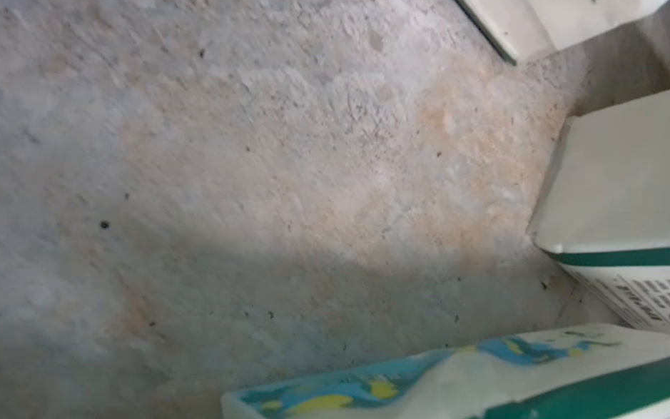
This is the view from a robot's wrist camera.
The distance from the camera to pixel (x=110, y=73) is 0.102 metres.
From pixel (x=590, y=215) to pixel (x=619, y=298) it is 0.040 metres.
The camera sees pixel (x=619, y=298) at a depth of 0.175 metres.
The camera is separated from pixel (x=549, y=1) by 0.141 metres.
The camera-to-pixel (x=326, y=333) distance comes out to 0.124 metres.
